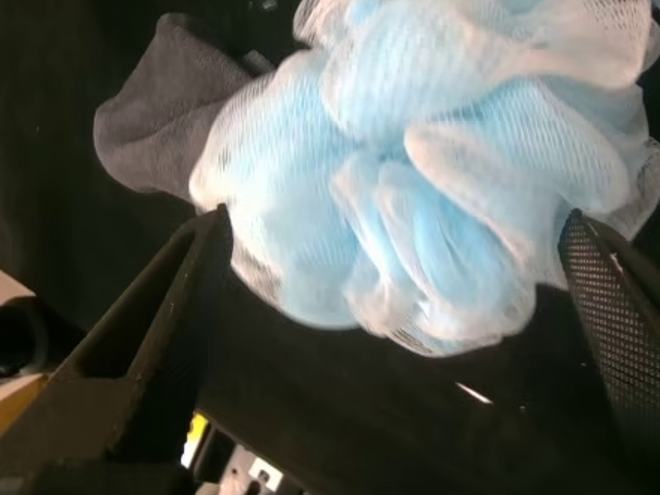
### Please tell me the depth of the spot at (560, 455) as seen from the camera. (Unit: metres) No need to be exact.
0.25m

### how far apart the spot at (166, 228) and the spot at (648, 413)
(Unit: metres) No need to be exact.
0.33m

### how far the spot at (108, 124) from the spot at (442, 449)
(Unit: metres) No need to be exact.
0.27m

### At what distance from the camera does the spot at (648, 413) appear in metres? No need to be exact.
0.08m

